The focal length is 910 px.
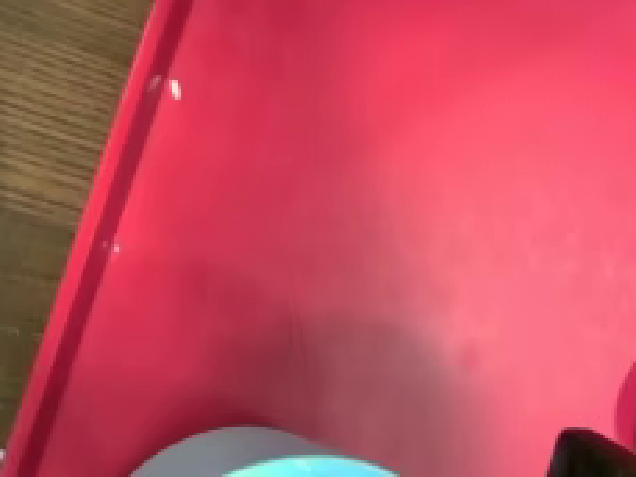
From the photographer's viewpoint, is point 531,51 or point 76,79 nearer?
point 76,79

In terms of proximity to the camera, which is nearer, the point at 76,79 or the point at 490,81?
the point at 76,79

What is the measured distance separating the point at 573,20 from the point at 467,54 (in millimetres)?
42

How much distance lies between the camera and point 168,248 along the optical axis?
27.5cm

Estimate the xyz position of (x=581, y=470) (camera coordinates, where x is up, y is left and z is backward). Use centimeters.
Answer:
(-2.2, -2.5, -9.9)

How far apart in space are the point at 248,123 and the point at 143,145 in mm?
34

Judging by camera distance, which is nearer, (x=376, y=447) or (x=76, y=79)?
(x=76, y=79)

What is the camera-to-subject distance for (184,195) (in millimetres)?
274

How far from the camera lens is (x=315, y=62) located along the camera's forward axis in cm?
28.4

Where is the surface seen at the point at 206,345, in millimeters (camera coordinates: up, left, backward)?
(-34, 36, -289)

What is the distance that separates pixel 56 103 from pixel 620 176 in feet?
0.668

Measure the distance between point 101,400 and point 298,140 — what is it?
10.2 centimetres

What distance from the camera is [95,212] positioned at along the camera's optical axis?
0.261 meters

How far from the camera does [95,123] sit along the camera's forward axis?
0.258 meters

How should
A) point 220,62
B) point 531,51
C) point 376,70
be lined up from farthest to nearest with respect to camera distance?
point 531,51 → point 376,70 → point 220,62

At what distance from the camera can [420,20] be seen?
298 millimetres

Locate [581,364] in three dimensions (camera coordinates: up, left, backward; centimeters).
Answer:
(-4.4, -9.2, -35.8)

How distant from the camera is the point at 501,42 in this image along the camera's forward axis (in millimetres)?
313

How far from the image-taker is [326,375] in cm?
31.1

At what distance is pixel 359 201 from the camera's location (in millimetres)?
302

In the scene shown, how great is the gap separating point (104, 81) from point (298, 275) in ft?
0.294

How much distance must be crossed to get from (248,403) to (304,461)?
1.65 inches

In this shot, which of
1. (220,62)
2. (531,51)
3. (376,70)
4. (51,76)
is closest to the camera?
(51,76)
